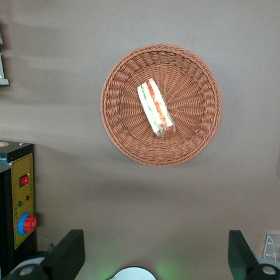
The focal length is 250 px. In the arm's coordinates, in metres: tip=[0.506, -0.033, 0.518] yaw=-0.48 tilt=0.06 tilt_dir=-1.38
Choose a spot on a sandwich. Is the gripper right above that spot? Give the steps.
Sandwich: at (156, 107)
Where the gripper would land: (164, 137)
Error right in the picture ~ -0.016 m
Error up in the picture ~ 0.074 m
Picture right, in the arm's axes = (cos(yaw), sin(yaw)) = (cos(-0.48), sin(-0.48)) = (0.887, -0.462)
Picture up, in the arm's axes = (-sin(yaw), cos(yaw)) = (0.462, 0.887)
Move = error right * picture right + error up * picture up = -0.016 * (0.887, -0.462) + 0.074 * (0.462, 0.887) = (0.020, 0.073) m
Goal = tip + move = (0.506, -0.033) + (0.020, 0.073) = (0.526, 0.040) m
Distance to move = sqrt(0.020**2 + 0.073**2) = 0.076 m
Lined up (within 0.02 m)? 0.076 >= 0.02, so no
